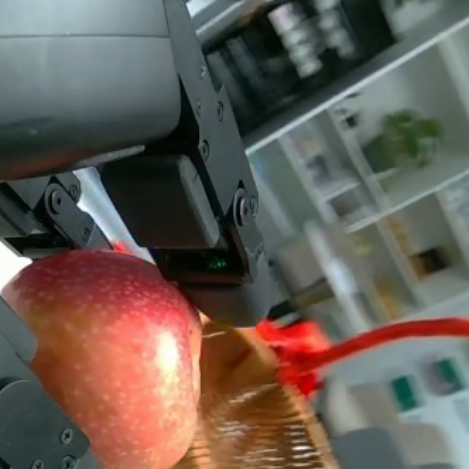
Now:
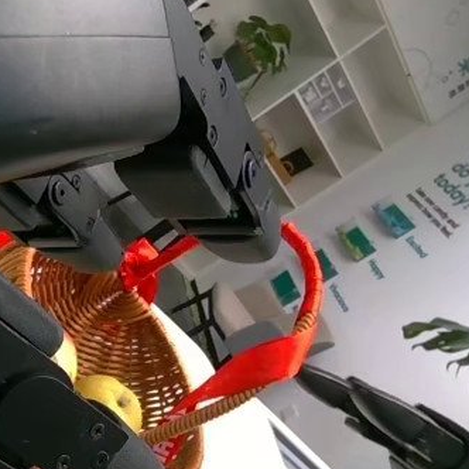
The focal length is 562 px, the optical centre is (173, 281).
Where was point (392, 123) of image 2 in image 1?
out of view
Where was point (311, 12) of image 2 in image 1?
[466, 110]
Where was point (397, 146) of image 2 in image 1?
out of view
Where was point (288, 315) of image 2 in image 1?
[403, 424]
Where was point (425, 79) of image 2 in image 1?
out of view
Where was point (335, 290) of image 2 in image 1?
[465, 407]
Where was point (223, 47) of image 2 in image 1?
[367, 137]
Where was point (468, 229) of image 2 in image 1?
out of view
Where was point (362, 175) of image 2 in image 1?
out of view
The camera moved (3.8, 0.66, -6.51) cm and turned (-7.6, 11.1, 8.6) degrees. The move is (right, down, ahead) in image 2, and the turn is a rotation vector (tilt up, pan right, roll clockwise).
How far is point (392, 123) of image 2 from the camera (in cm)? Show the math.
In image 1: out of view, so can't triangulate
Depth ≈ 402.8 cm
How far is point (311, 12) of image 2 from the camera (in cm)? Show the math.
In image 1: (466, 110)
Lens distortion: small
With the camera's turn undone = (466, 110) rotated by (7.6, -11.1, -8.6) degrees = (318, 7)
Parallax in x = 318 - 311 = 7 px, too small to triangulate
Depth ≈ 352.5 cm
